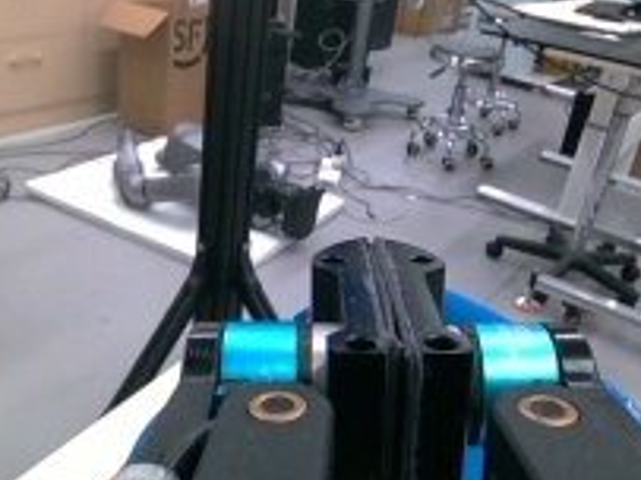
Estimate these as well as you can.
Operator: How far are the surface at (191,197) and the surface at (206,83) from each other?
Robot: 1.04 meters
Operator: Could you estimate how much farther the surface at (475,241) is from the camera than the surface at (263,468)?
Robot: 2.40 meters
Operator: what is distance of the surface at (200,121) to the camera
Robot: 2.92 meters
